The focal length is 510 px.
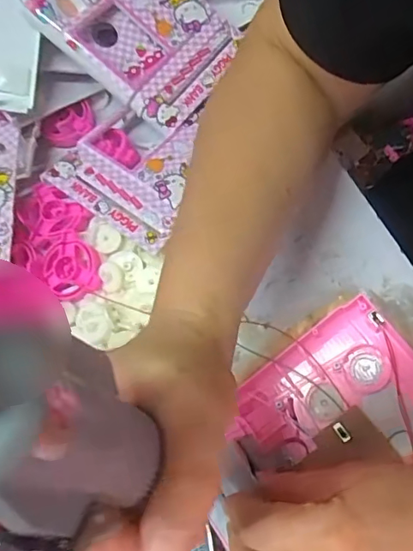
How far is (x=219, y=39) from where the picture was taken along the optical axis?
0.463 metres

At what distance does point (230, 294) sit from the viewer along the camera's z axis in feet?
0.813

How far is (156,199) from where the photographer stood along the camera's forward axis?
412 millimetres

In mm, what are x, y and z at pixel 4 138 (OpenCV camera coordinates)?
(-160, -110, 456)

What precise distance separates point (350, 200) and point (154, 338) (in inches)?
9.67

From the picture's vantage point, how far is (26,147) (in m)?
0.456

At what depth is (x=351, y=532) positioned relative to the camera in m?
0.211

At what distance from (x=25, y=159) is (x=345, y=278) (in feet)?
0.931

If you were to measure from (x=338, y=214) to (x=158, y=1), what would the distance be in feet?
0.780

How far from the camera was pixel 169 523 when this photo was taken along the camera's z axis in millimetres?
155

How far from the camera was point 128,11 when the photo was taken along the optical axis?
452 millimetres

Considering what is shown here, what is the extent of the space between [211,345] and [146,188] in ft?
0.738

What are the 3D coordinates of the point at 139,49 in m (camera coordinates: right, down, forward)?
(-0.052, -0.190, 0.460)

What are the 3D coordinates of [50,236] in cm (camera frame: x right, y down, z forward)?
(-12.1, -2.9, 44.1)

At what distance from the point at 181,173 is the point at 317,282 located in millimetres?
140

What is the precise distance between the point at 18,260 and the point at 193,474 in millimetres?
318

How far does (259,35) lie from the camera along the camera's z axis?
31.6cm

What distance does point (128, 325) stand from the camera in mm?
391
